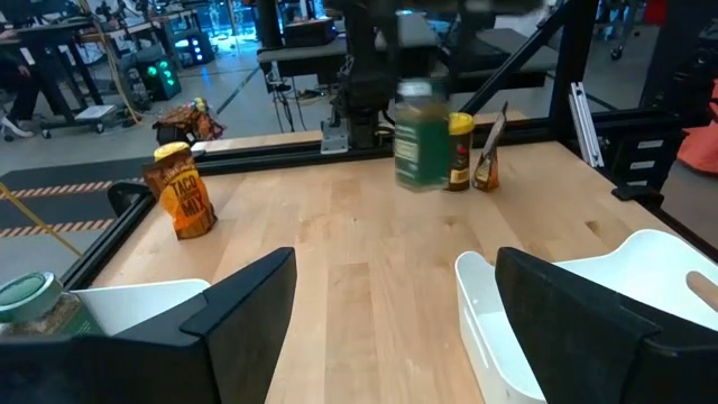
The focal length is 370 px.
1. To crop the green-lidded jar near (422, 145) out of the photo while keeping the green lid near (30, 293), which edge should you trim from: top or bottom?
top
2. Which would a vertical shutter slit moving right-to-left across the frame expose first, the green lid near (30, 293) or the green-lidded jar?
the green-lidded jar
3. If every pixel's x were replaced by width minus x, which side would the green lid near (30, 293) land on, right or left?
right
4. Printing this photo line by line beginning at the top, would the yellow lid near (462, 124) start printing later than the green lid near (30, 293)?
no
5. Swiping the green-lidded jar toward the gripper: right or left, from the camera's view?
left
